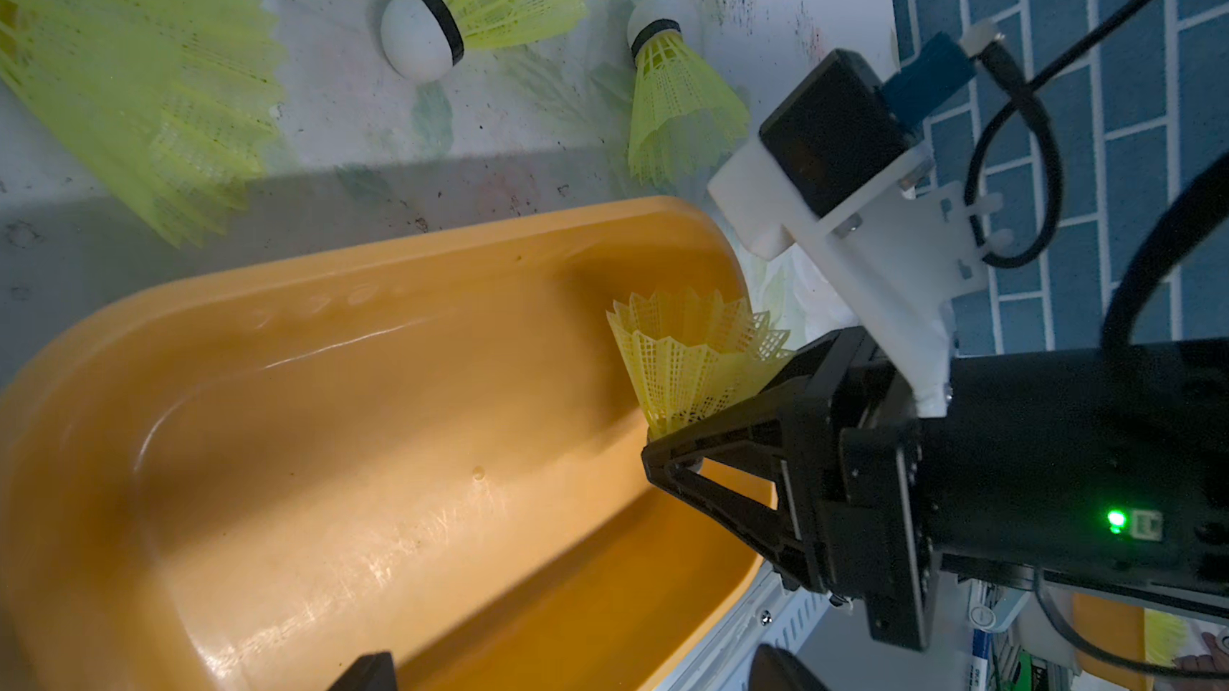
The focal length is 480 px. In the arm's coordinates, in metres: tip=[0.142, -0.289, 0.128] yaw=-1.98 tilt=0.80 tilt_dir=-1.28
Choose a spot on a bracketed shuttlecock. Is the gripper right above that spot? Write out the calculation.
Bracketed shuttlecock: pixel (704, 353)
Going straight down, the gripper lands at: (388, 524)
Gap right in the picture ≈ 0.107 m
Gap up in the picture ≈ 0.062 m
Picture right, in the arm's axes = (cos(yaw), sin(yaw)) = (cos(-1.98), sin(-1.98)) = (-0.398, -0.917)
Picture up, in the arm's axes = (-sin(yaw), cos(yaw)) = (0.917, -0.398)
Move = gap right * picture right + gap up * picture up = 0.107 * (-0.398, -0.917) + 0.062 * (0.917, -0.398) = (0.014, -0.123) m
New position = tip + move = (0.142, -0.289) + (0.014, -0.123) = (0.156, -0.412) m
Distance to move = sqrt(0.014^2 + (-0.123)^2) = 0.124 m
Lined up (within 0.02 m)? 0.124 >= 0.02, so no
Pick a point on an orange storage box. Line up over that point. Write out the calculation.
Orange storage box: pixel (312, 464)
Going straight down, the gripper lands at: (388, 524)
Gap right in the picture ≈ -0.026 m
Gap up in the picture ≈ 0.025 m
Picture right, in the arm's axes = (cos(yaw), sin(yaw)) = (cos(-1.98), sin(-1.98)) = (-0.398, -0.917)
Picture up, in the arm's axes = (-sin(yaw), cos(yaw)) = (0.917, -0.398)
Move = gap right * picture right + gap up * picture up = -0.026 * (-0.398, -0.917) + 0.025 * (0.917, -0.398) = (0.033, 0.014) m
New position = tip + move = (0.142, -0.289) + (0.033, 0.014) = (0.175, -0.275) m
Distance to move = sqrt(0.033^2 + 0.014^2) = 0.036 m
Lined up already (within 0.02 m)? 0.036 >= 0.02, so no
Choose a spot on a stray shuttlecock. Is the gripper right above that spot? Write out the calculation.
Stray shuttlecock: pixel (666, 135)
Going straight down, the gripper lands at: (388, 524)
Gap right in the picture ≈ 0.122 m
Gap up in the picture ≈ 0.164 m
Picture right, in the arm's axes = (cos(yaw), sin(yaw)) = (cos(-1.98), sin(-1.98)) = (-0.398, -0.917)
Picture up, in the arm's axes = (-sin(yaw), cos(yaw)) = (0.917, -0.398)
Move = gap right * picture right + gap up * picture up = 0.122 * (-0.398, -0.917) + 0.164 * (0.917, -0.398) = (0.102, -0.177) m
New position = tip + move = (0.142, -0.289) + (0.102, -0.177) = (0.244, -0.466) m
Distance to move = sqrt(0.102^2 + (-0.177)^2) = 0.204 m
Lined up (within 0.02 m)? 0.204 >= 0.02, so no
